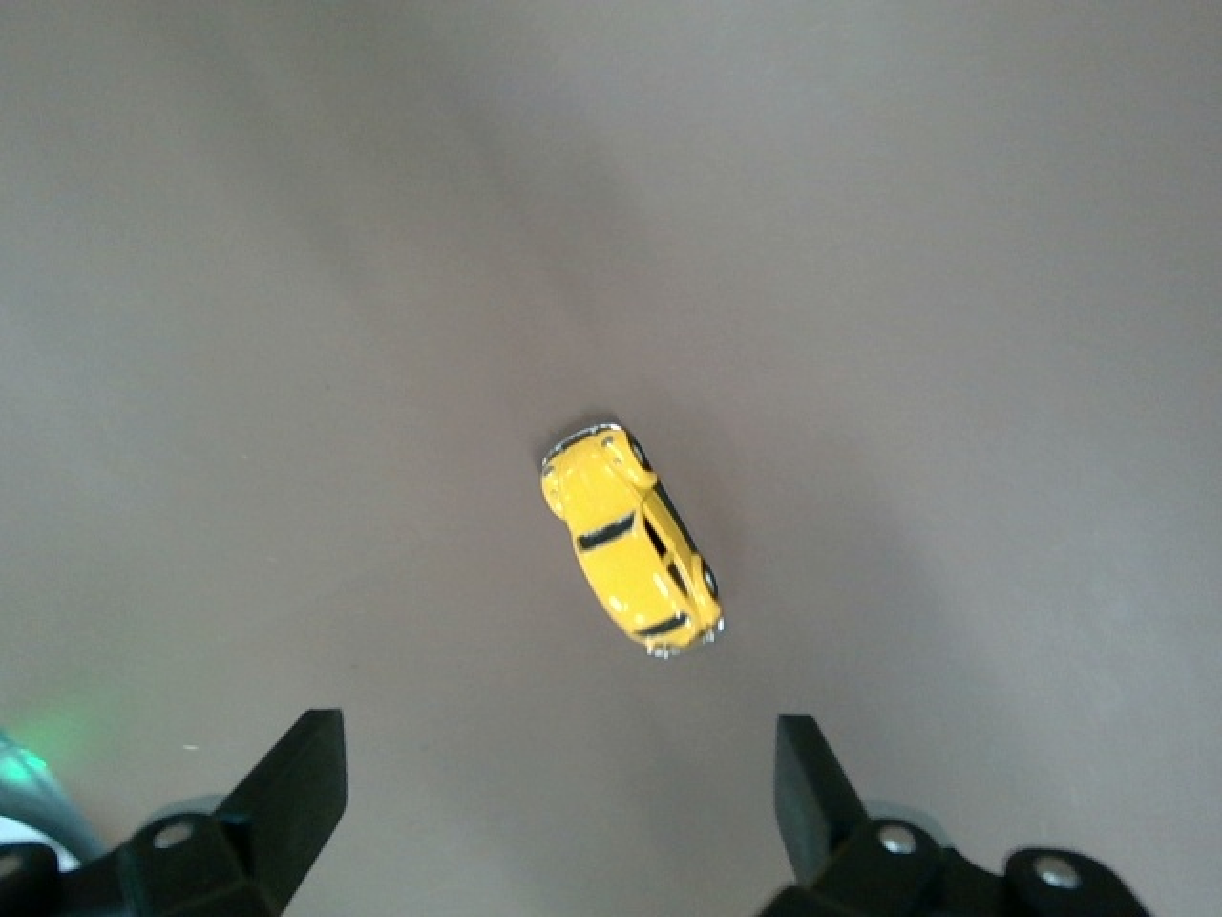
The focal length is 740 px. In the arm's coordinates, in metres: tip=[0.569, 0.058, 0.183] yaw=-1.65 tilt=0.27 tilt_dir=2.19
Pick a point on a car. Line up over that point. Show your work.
Car: at (631, 543)
Going straight down, the gripper lands at: (671, 480)
Gap right in the picture ≈ -0.013 m
Gap up in the picture ≈ -0.018 m
Picture right, in the arm's axes = (cos(yaw), sin(yaw)) = (cos(-1.65), sin(-1.65)) = (-0.079, -0.997)
Picture up, in the arm's axes = (-sin(yaw), cos(yaw)) = (0.997, -0.079)
Move = gap right × picture right + gap up × picture up = -0.013 × (-0.079, -0.997) + (-0.018) × (0.997, -0.079) = (-0.017, 0.014) m
Goal = tip + move = (0.569, 0.058) + (-0.017, 0.014) = (0.552, 0.072) m
Length of the move = √((-0.017)² + 0.014²) = 0.022 m
Lined up to begin with (within 0.02 m)? 0.022 ≥ 0.02, so no
